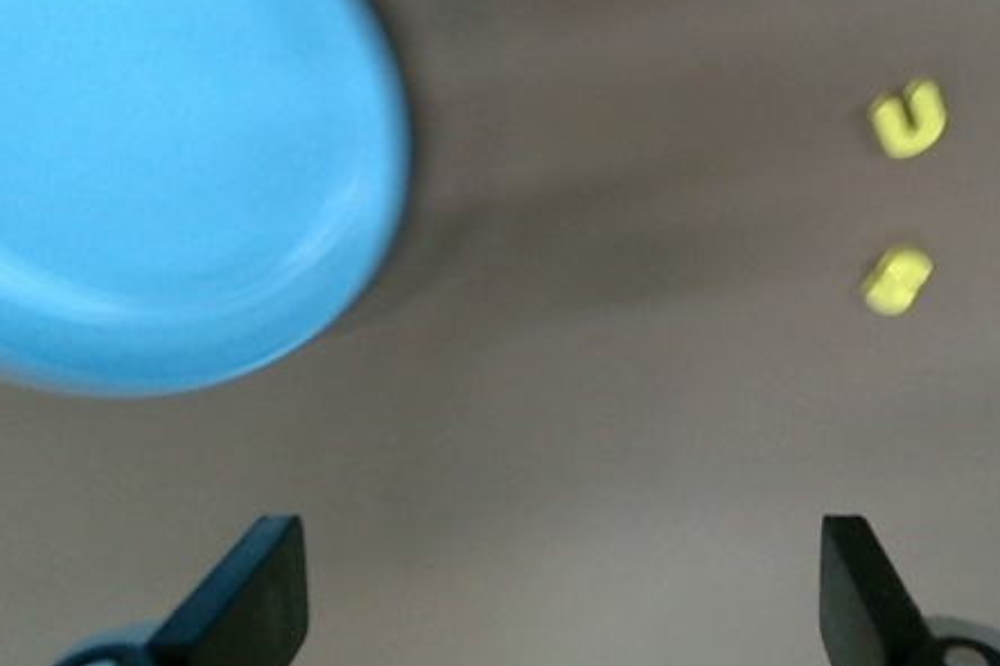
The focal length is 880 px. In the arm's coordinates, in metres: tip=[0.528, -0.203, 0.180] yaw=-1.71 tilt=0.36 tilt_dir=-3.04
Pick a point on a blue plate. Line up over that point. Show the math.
Blue plate: pixel (150, 114)
Spot straight below the gripper: (547, 164)
Error right in the picture ~ -0.136 m
Error up in the picture ~ 0.029 m
Picture right, in the arm's axes = (cos(yaw), sin(yaw)) = (cos(-1.71), sin(-1.71)) = (-0.139, -0.990)
Picture up, in the arm's axes = (-sin(yaw), cos(yaw)) = (0.990, -0.139)
Move = error right * picture right + error up * picture up = -0.136 * (-0.139, -0.990) + 0.029 * (0.990, -0.139) = (0.048, 0.131) m
New position = tip + move = (0.528, -0.203) + (0.048, 0.131) = (0.576, -0.072) m
Length of the move = sqrt(0.048**2 + 0.131**2) = 0.140 m
Lined up to begin with (within 0.02 m)? 0.140 >= 0.02, so no
